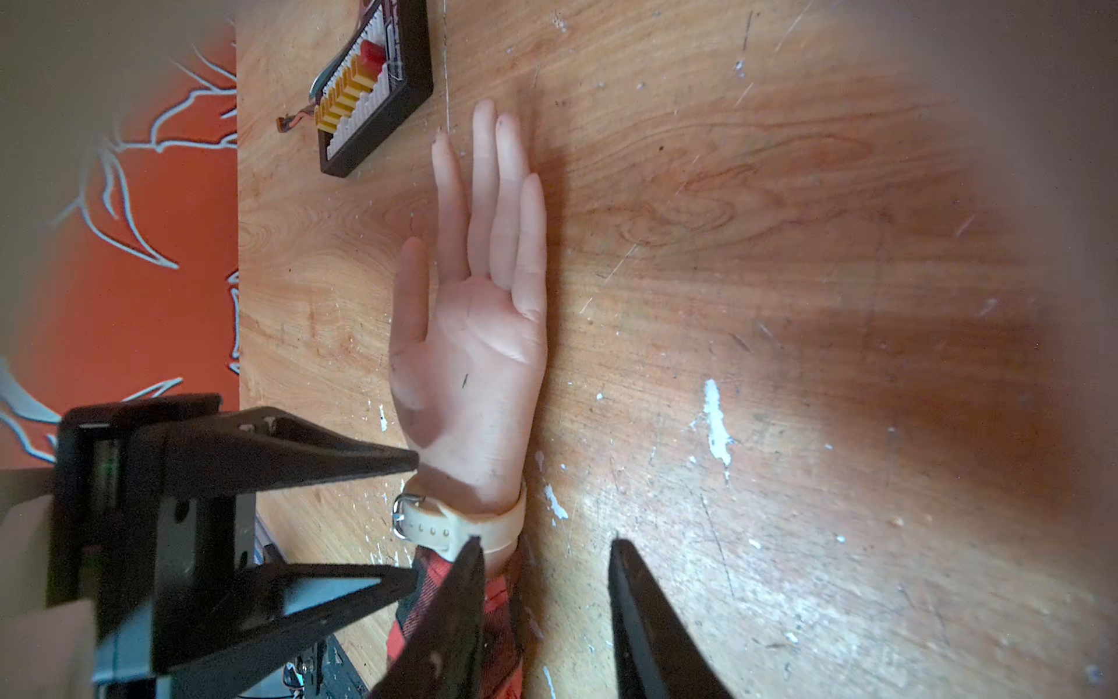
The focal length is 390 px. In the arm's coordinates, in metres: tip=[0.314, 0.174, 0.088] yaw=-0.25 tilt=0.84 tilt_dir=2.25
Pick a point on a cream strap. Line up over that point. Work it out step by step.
Cream strap: pixel (428, 522)
Going straight down, the gripper lands at: (680, 481)
Gap right in the picture ≈ -0.095 m
Gap up in the picture ≈ -0.026 m
Picture right, in the arm's axes = (cos(yaw), sin(yaw)) = (cos(-0.25), sin(-0.25)) = (0.969, -0.247)
Picture up, in the arm's axes = (-sin(yaw), cos(yaw)) = (0.247, 0.969)
Move = gap right · picture right + gap up · picture up = -0.095 · (0.969, -0.247) + (-0.026) · (0.247, 0.969) = (-0.098, -0.002) m
Goal = tip + move = (0.314, 0.174) + (-0.098, -0.002) = (0.216, 0.172) m
Length of the move = √((-0.098)² + (-0.002)²) = 0.098 m
Lined up before the move (within 0.02 m)? 0.098 ≥ 0.02, so no
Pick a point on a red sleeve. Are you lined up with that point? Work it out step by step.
Red sleeve: pixel (502, 661)
Going straight down, the gripper lands at: (680, 481)
Gap right in the picture ≈ -0.077 m
Gap up in the picture ≈ -0.093 m
Picture right, in the arm's axes = (cos(yaw), sin(yaw)) = (cos(-0.25), sin(-0.25)) = (0.969, -0.247)
Picture up, in the arm's axes = (-sin(yaw), cos(yaw)) = (0.247, 0.969)
Move = gap right · picture right + gap up · picture up = -0.077 · (0.969, -0.247) + (-0.093) · (0.247, 0.969) = (-0.098, -0.071) m
Goal = tip + move = (0.314, 0.174) + (-0.098, -0.071) = (0.216, 0.103) m
Length of the move = √((-0.098)² + (-0.071)²) = 0.121 m
Lined up (within 0.02 m)? 0.121 ≥ 0.02, so no
